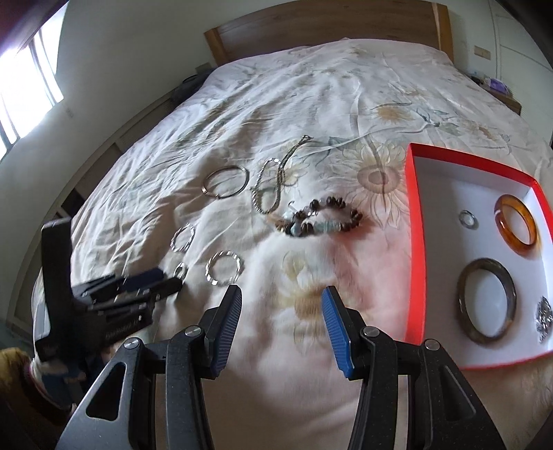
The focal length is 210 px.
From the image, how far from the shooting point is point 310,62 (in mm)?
729

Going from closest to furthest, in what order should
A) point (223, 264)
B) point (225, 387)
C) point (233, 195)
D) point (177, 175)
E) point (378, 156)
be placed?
point (225, 387) → point (223, 264) → point (378, 156) → point (233, 195) → point (177, 175)

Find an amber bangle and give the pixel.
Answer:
(516, 225)

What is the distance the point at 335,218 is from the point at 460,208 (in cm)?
14.2

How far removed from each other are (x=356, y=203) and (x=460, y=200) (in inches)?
4.87

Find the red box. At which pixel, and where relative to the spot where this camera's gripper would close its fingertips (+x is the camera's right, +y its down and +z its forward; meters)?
(414, 242), offset (0.102, -0.031, 0.013)

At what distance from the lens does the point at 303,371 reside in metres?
0.14

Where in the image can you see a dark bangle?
[486, 301]

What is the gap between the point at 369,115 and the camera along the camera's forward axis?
1.039ft

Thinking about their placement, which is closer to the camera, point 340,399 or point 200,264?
point 340,399

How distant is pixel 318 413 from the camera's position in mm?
113

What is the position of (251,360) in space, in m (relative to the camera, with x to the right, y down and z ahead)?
(-0.024, 0.099, 0.149)

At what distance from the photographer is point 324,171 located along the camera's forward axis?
9.52 inches

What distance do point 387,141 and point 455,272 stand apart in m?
0.20

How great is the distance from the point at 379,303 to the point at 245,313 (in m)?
0.11

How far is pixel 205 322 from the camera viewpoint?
85 millimetres

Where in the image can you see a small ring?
(468, 218)

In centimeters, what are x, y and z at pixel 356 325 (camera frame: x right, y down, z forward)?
(3.2, 3.9, 8.3)

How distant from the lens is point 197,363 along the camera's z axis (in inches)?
2.48

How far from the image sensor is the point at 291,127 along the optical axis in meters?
0.35

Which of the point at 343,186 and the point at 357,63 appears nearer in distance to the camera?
the point at 343,186
